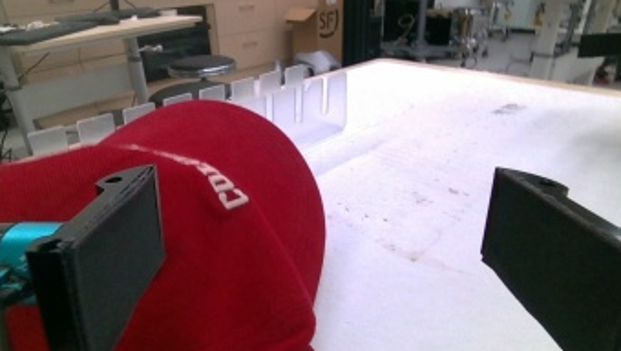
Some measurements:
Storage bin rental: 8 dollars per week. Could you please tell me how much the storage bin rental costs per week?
8 dollars per week

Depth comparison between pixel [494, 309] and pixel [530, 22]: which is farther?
pixel [530, 22]

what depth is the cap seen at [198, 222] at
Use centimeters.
15.8

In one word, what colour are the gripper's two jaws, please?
Black

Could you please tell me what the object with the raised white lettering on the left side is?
It is a baseball-style cap.

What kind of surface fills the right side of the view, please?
A white tabletop with some marks

